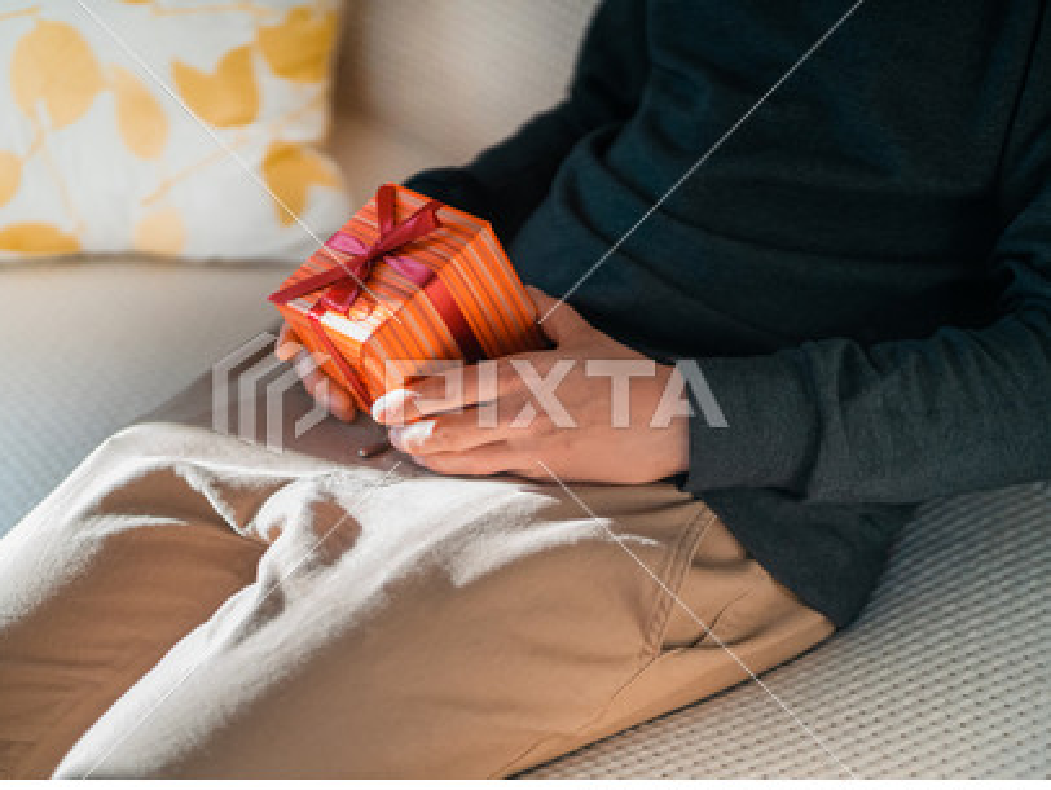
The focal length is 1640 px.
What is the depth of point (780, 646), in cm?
92.1
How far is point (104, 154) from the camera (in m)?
1.19
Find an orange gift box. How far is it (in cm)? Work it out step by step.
Pixel: (407, 296)
Opposite edges: (280, 309), (521, 283)
Span in pixels = √((521 - 280)² + (309 - 283)²) = 242 px
Physical span ≈ 14.0 cm
Distance from the camera = focal length × physical span / span in pixels = 1640 × 14.0 / 242 = 94.9 cm
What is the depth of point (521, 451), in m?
0.92
